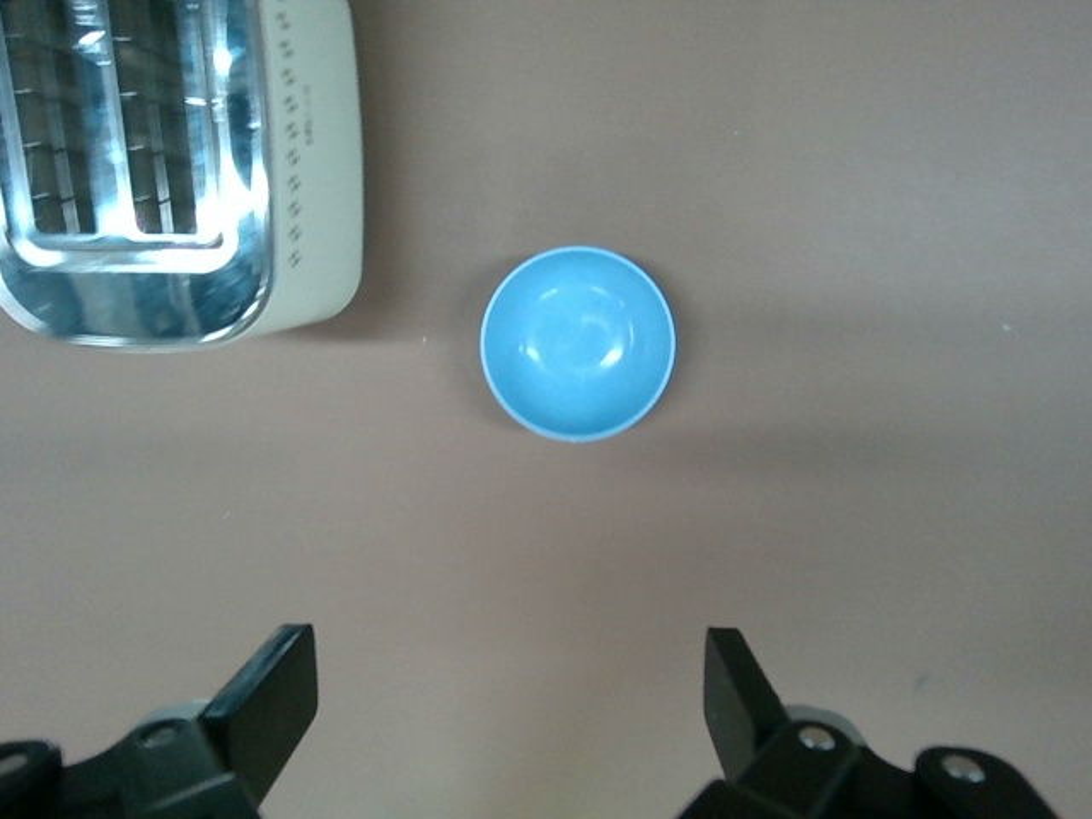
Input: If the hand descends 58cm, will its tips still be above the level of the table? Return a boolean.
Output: false
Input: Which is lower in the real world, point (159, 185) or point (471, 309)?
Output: The one that's lower is point (471, 309).
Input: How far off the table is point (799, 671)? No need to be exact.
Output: Relative to the table, the height of point (799, 671) is 0cm.
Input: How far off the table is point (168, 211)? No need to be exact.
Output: Relative to the table, the height of point (168, 211) is 16cm.
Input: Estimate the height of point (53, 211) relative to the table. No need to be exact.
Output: Point (53, 211) is 16cm above the table.
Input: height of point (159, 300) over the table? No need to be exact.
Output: Point (159, 300) is 17cm above the table.
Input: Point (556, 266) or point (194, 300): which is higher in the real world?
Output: The one that's higher is point (194, 300).
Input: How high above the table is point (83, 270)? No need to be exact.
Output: Point (83, 270) is 17cm above the table.
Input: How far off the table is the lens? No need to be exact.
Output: The camera is 51cm above the table.
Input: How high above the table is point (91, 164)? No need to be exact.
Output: Point (91, 164) is 16cm above the table.
